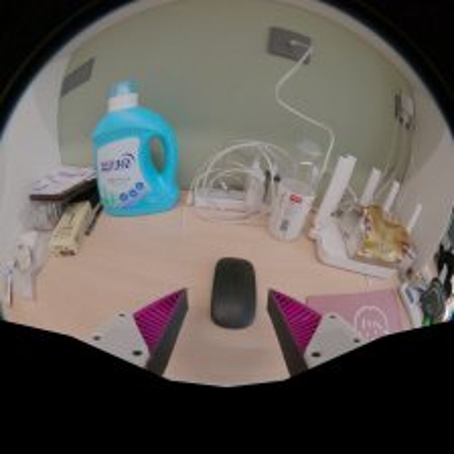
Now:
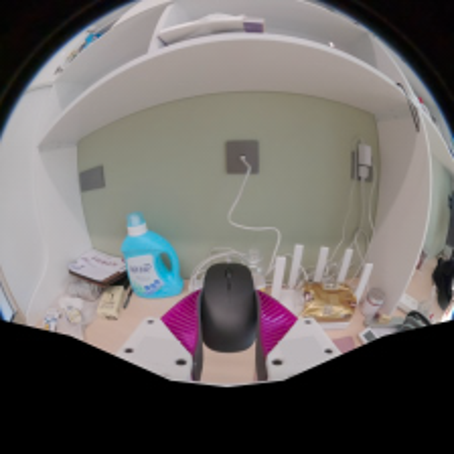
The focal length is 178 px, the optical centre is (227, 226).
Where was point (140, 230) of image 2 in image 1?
[127, 102]
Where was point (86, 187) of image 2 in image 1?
[67, 89]
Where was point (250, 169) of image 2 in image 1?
[300, 57]
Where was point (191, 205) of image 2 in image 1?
[209, 81]
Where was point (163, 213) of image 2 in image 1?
[163, 92]
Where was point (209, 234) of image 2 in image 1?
[229, 121]
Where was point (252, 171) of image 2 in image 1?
[302, 60]
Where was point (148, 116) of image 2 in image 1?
out of view
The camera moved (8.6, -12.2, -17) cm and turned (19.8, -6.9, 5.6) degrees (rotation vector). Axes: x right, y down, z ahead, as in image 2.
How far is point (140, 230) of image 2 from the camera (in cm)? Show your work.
Match in image 1: (127, 102)
Lens distortion: too large to triangulate
Depth ≈ 45.4 cm
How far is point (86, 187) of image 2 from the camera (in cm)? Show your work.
Match in image 1: (67, 89)
Lens distortion: too large to triangulate
Depth ≈ 56.2 cm
